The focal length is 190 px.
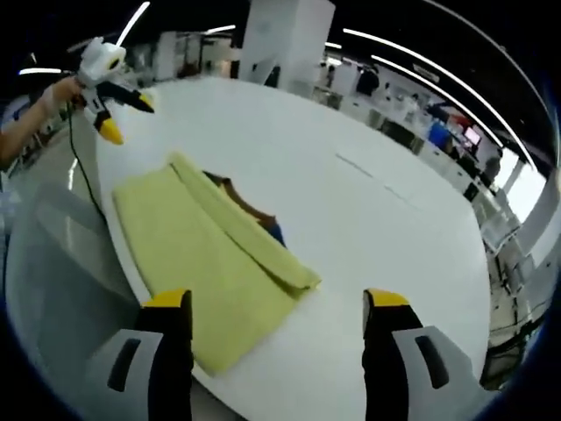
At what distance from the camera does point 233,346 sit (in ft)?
0.506

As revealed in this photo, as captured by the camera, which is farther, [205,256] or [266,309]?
[205,256]

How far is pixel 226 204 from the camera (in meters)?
0.291

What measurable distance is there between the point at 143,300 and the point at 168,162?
30.0cm

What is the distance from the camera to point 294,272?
22.5 cm

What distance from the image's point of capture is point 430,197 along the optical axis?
0.495 metres

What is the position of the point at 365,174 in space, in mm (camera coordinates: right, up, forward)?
(248, 104, 477)

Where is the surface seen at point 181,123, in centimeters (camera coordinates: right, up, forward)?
(-32.3, 29.6, 51.6)

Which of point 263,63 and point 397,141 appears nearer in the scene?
point 263,63

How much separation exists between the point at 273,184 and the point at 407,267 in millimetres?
308

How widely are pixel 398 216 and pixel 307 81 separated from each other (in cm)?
261.9

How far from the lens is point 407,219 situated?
0.373 m

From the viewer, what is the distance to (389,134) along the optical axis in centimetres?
257.9

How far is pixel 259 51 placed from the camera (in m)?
2.186

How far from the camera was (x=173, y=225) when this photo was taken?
24.6 centimetres

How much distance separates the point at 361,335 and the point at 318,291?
0.292 feet

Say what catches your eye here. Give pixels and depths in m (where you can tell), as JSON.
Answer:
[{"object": "cable", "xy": [86, 178]}, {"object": "dark template", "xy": [252, 208], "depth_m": 0.307}]

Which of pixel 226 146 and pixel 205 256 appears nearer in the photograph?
pixel 205 256
